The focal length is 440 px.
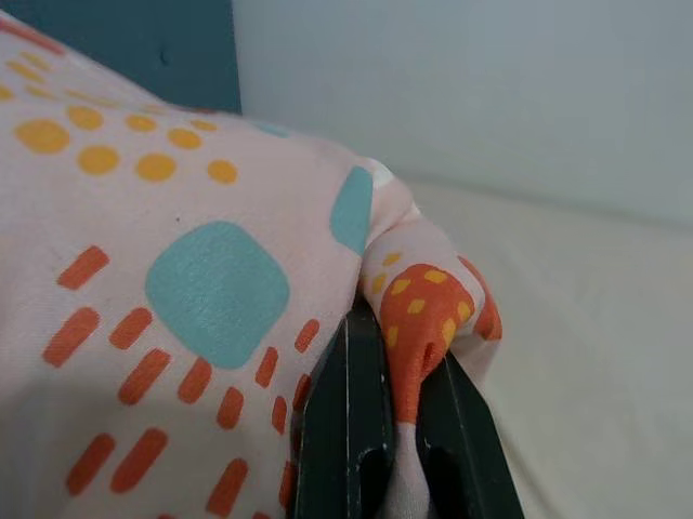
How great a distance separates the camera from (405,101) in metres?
0.778

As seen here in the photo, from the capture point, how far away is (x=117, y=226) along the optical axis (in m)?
0.073

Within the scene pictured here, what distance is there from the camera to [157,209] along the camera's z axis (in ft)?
0.256

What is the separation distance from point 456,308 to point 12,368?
7.0 cm

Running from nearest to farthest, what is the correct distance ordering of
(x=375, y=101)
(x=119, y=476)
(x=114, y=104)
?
1. (x=119, y=476)
2. (x=114, y=104)
3. (x=375, y=101)

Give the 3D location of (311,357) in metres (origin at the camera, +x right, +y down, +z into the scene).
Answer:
(-0.007, 0.021, 0.087)

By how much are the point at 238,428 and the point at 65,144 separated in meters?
0.057

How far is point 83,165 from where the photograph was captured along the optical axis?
0.245 feet

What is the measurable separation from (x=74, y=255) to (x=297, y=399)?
45mm

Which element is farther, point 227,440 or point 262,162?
point 262,162

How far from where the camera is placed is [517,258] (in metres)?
0.594

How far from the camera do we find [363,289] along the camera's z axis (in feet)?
0.334

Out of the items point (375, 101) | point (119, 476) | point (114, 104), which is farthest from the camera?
point (375, 101)

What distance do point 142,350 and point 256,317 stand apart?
0.020 metres

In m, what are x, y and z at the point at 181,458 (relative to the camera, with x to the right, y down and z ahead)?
(-0.026, 0.032, 0.067)

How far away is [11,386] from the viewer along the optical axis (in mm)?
61

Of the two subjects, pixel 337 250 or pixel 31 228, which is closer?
pixel 31 228

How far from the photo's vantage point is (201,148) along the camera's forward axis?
0.089 meters

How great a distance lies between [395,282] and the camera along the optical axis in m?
0.092

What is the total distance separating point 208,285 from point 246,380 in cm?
1.8

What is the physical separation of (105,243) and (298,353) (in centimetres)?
3.9

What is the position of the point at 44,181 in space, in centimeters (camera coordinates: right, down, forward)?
(-4.9, -1.2, 7.0)

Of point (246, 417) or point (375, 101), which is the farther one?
point (375, 101)
